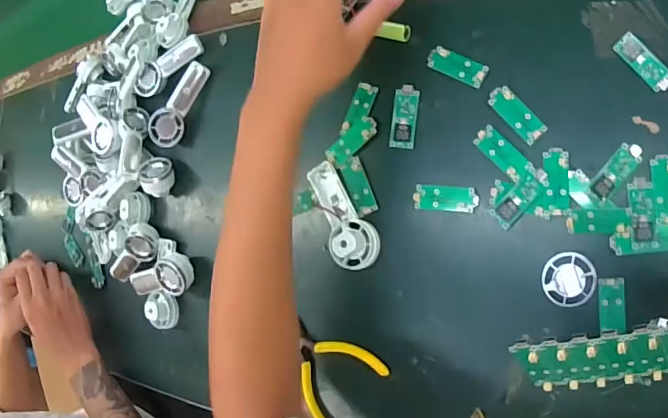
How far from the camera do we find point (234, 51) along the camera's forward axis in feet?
1.711

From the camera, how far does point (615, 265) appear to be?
32.0cm

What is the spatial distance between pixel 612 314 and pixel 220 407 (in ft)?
0.965

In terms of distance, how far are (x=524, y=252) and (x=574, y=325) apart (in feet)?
0.219

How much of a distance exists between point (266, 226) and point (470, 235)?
0.504 feet

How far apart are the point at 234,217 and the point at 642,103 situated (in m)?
0.301

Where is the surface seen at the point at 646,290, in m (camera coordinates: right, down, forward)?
(0.216, 0.060, 0.308)

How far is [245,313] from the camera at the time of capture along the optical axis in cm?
33.3

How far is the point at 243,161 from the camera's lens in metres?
0.350

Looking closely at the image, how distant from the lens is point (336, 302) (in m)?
0.438

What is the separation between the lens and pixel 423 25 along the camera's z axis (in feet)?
1.341

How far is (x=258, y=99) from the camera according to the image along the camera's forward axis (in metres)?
0.352

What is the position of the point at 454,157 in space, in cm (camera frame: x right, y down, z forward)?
(9.3, -4.0, 38.8)

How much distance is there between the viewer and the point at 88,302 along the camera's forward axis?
62.2 centimetres

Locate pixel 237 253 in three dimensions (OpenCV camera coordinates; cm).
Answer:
(-6.6, 3.0, 33.9)

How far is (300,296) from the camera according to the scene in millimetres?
464

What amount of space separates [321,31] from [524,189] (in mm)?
187
